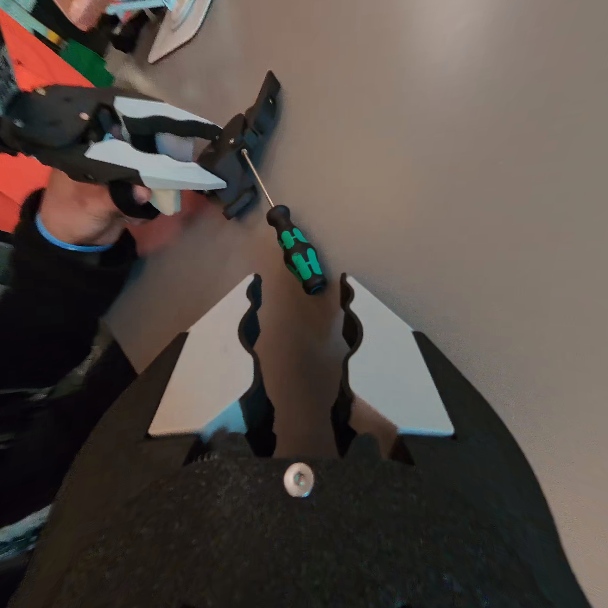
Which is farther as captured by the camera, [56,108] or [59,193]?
[59,193]

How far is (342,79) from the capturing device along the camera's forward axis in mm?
199

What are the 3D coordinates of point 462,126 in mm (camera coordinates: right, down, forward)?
(86, -96, 138)

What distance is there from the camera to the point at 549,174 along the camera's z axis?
112mm

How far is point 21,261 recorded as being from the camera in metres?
0.27

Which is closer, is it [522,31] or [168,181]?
[522,31]

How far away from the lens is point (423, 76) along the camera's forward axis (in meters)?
0.16

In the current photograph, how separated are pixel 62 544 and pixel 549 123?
0.689ft

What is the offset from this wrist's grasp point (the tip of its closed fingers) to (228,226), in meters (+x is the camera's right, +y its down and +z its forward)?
(-0.071, -0.058, 0.090)

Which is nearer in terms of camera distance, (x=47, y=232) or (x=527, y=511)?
(x=527, y=511)

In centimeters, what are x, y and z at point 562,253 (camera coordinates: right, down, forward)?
(10.5, -2.1, 10.3)

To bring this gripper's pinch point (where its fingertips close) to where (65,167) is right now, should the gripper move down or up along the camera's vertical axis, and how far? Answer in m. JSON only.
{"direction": "up", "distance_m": 0.088}

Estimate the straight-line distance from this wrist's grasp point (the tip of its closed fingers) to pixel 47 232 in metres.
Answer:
0.28

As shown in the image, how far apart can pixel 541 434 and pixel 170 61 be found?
0.69 m

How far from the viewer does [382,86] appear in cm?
17.5

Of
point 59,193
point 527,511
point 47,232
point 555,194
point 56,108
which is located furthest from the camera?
point 47,232

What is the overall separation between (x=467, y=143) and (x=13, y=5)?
6257 mm

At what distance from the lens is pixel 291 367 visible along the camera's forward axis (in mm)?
166

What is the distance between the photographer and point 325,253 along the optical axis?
6.73 inches

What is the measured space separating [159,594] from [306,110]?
274mm

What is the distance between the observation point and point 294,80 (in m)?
0.23

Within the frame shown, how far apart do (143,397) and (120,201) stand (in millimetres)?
218

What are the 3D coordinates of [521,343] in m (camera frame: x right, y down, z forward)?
(0.089, 0.016, 0.104)

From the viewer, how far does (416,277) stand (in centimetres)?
13.4

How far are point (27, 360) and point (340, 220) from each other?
0.42 meters

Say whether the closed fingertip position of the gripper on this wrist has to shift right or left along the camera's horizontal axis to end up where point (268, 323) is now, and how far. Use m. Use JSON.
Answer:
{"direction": "left", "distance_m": 0.025}

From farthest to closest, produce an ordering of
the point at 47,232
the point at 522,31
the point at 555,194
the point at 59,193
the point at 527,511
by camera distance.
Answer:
1. the point at 47,232
2. the point at 59,193
3. the point at 522,31
4. the point at 555,194
5. the point at 527,511
